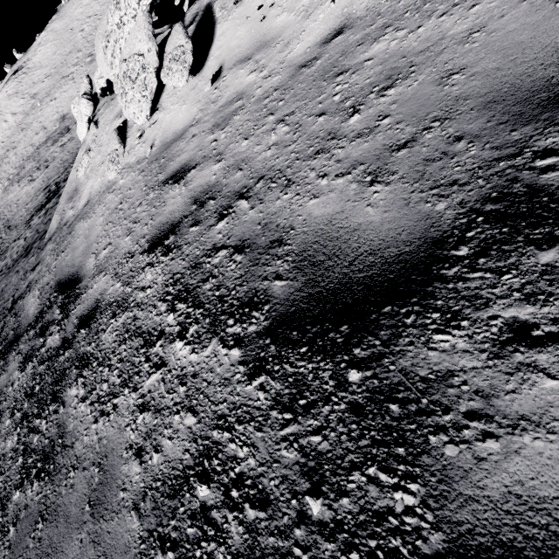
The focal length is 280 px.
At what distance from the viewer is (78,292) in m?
3.76

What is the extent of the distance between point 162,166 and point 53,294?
2676 mm

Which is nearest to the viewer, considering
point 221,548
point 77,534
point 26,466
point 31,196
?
point 221,548

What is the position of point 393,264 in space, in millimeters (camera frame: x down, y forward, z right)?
(-75, 1371, 559)

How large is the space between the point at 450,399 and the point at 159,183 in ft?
12.7

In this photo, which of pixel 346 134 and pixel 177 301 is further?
pixel 177 301

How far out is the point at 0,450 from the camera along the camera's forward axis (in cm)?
297

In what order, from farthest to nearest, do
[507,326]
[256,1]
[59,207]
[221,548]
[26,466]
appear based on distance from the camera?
[59,207]
[256,1]
[26,466]
[221,548]
[507,326]

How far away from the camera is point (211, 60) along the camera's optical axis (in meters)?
4.38

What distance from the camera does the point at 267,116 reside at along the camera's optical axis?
2.88 meters

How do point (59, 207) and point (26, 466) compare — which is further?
point (59, 207)

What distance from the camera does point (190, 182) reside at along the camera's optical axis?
317 centimetres

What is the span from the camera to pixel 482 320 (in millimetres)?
1065

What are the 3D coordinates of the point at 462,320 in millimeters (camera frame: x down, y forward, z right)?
(160, 1104, 722)

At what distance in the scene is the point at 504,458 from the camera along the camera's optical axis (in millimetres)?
870

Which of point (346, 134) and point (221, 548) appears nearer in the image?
point (221, 548)

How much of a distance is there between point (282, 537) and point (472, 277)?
4.22 feet

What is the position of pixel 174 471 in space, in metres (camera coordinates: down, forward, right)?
(1.06, 1.54, -0.58)

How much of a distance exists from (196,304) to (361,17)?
10.5 feet

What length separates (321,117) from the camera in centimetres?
232

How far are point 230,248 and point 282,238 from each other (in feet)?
1.61

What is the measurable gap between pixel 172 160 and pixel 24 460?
365cm

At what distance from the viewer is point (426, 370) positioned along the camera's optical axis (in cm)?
109
